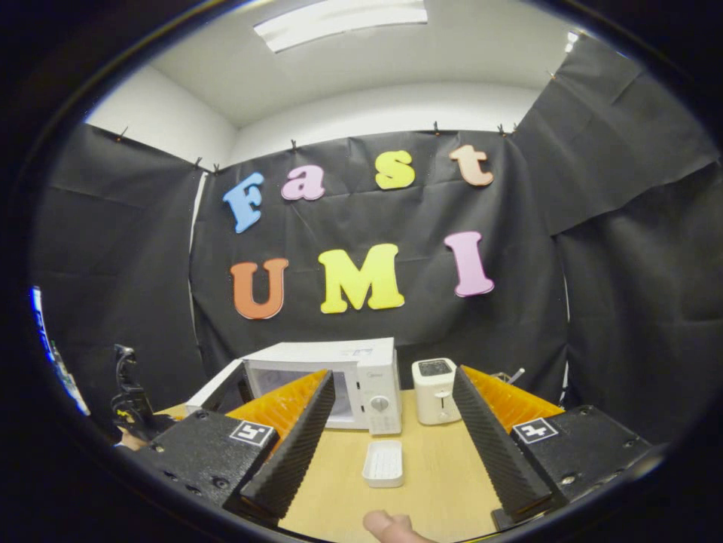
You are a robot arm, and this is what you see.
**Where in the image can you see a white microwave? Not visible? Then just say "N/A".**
(366, 376)

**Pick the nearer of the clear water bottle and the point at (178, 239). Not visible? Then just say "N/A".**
N/A

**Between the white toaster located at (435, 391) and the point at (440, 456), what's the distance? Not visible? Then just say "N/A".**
199 millimetres

